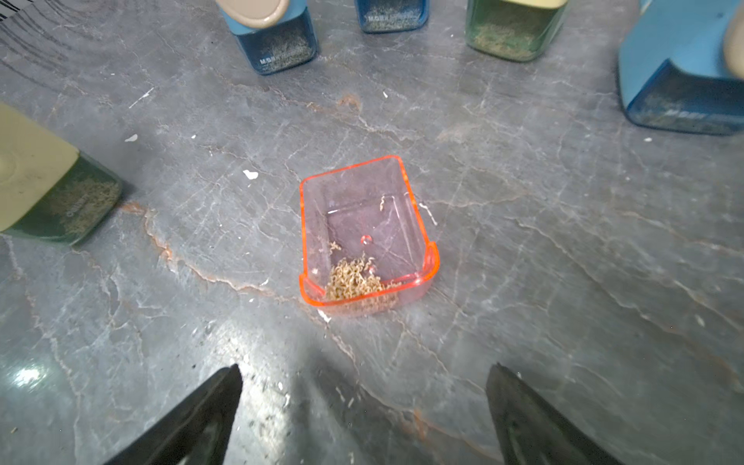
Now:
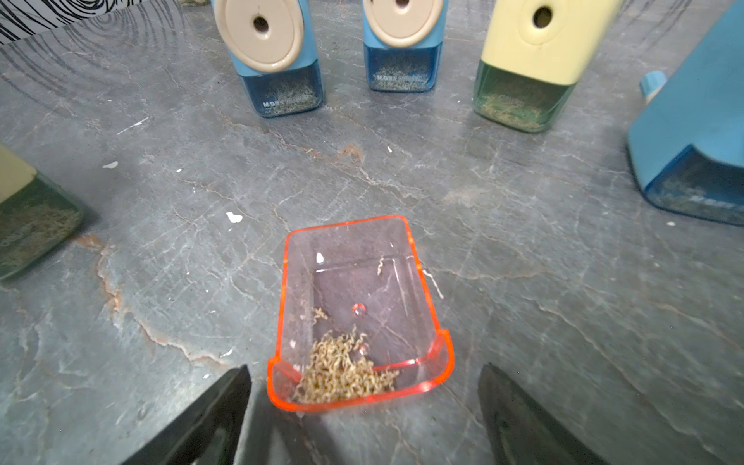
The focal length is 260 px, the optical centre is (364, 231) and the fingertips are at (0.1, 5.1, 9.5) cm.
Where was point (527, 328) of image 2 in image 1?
[508, 242]
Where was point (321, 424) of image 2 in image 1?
[344, 324]
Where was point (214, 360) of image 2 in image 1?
[255, 288]
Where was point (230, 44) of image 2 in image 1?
[220, 3]
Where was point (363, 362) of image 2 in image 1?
[372, 277]
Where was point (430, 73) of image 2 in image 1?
[422, 7]
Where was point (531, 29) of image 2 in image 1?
out of view
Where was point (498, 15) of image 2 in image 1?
out of view
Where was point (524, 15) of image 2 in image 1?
out of view
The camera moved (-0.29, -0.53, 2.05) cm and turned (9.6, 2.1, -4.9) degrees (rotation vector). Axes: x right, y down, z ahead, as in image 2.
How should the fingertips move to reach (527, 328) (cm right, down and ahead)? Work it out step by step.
Same point in image 1: (508, 242)
Lens distortion: small
Without the rotation = (508, 242) rotated by (-9.6, -2.1, 4.9) degrees = (496, 298)
Parallax in x = 496 - 527 = -31 px
Pixels from centre = 496 - 364 = 132 px
Depth = (focal length * move right - pixels from centre * move ahead) / parallax = (260 * (-0.29) - 132 * 2.05) / (-31) = (-75.4 - 270.6) / (-31) = -346 / (-31) = 11.2 cm
Right of the camera ≈ 7.1 cm
Down from the camera ≈ 3.9 cm
Offset = (right, down, depth) - fingertips = (7.1, 3.9, 11.2) - (0.1, 5.1, 9.5) = (7.0, -1.2, 1.7) cm
Between the fingers? no
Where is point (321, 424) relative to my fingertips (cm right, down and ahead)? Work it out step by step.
Same point in image 1: (344, 324)
Lens distortion: small
Without the rotation = (344, 324) rotated by (-9.6, -2.1, 4.9) degrees = (322, 375)
Parallax in y = 375 - 424 = -49 px
Pixels from centre = 375 - 231 = 144 px
Depth = (focal length * move down - pixels from centre * move ahead) / parallax = (260 * (-0.53) - 144 * 2.05) / (-49) = (-137.8 - 295.2) / (-49) = -433 / (-49) = 8.8 cm
Right of the camera ≈ -1.4 cm
Down from the camera ≈ 6.1 cm
Offset = (right, down, depth) - fingertips = (-1.4, 6.1, 8.8) - (0.1, 5.1, 9.5) = (-1.5, 1.0, -0.7) cm
Between the fingers? yes
